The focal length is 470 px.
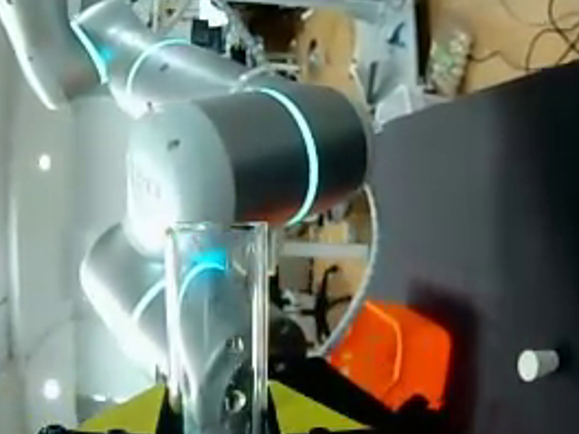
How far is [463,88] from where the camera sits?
1.730 meters

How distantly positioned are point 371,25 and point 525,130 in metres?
2.265

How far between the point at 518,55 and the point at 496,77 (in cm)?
14.5

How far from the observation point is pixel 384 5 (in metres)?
2.199

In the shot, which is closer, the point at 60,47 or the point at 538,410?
the point at 538,410

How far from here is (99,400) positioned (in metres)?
5.087

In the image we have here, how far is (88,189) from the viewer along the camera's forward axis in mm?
4925

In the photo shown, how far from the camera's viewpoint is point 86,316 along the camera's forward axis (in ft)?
16.436

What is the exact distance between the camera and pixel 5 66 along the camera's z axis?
3140 mm

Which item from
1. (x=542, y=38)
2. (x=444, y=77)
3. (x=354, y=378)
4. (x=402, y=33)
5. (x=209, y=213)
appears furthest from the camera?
(x=402, y=33)

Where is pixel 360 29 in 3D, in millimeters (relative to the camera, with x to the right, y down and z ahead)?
(440, -1074, 2533)

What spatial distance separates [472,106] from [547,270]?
186 millimetres

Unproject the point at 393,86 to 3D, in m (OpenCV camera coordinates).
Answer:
(0.514, -0.619, 2.153)

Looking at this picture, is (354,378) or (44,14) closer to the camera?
(44,14)

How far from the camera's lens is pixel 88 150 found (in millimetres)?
4917

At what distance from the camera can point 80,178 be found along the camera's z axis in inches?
193.04

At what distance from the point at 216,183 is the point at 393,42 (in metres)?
2.113

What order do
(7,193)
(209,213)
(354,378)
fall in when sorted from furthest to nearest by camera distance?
(7,193) > (354,378) > (209,213)

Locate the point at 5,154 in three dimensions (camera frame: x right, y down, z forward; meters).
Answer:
(-2.310, -0.522, 3.294)

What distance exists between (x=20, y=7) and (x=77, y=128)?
4.992 m

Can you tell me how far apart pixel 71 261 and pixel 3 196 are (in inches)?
68.20

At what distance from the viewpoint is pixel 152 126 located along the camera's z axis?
0.265 meters
